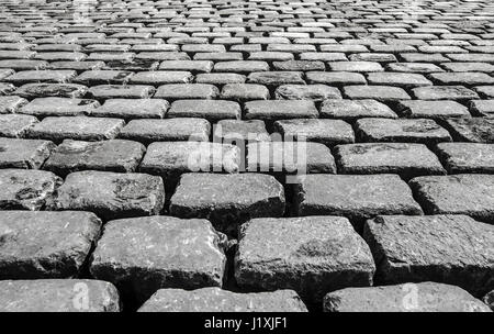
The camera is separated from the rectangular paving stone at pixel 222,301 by 0.784m.
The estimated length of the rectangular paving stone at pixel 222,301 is 0.185m.
